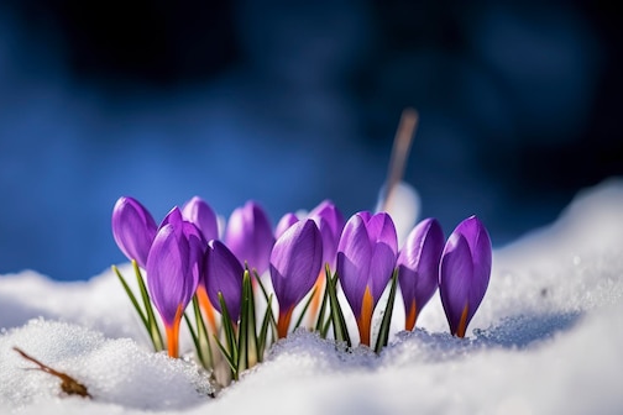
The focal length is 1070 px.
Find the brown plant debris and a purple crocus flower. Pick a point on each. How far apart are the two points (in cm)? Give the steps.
Brown plant debris: pixel (63, 377), depth ≈ 38.1 cm
Purple crocus flower: pixel (366, 264), depth ≈ 41.6 cm
Offset across the image ≈ 11.9 cm
Depth offset = 41.6 - 38.1 = 3.5 cm
Distance = √(offset across the image² + depth offset²) = √(11.9² + 3.5²) = 12.4 cm
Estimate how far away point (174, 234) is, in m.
0.412
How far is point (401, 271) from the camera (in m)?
0.432
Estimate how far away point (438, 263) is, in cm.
43.0
